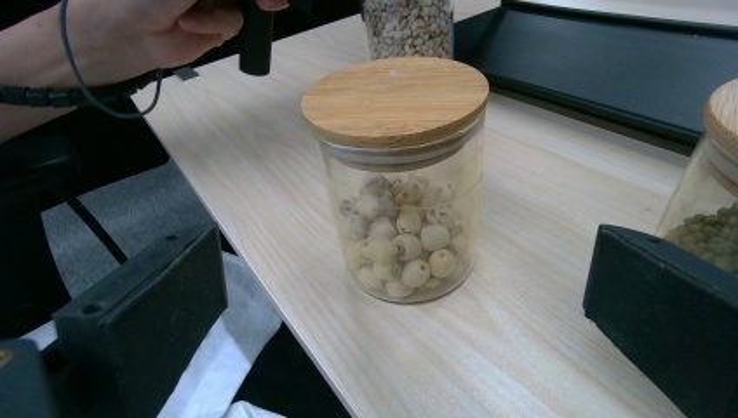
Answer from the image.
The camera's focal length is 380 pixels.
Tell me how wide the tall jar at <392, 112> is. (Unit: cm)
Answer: 6.2
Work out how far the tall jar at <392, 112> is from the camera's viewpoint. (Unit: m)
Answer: 0.134
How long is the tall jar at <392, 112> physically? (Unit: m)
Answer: 0.109
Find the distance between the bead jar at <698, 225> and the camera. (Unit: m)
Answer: 0.120
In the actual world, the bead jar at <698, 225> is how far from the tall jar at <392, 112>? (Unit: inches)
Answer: 4.2
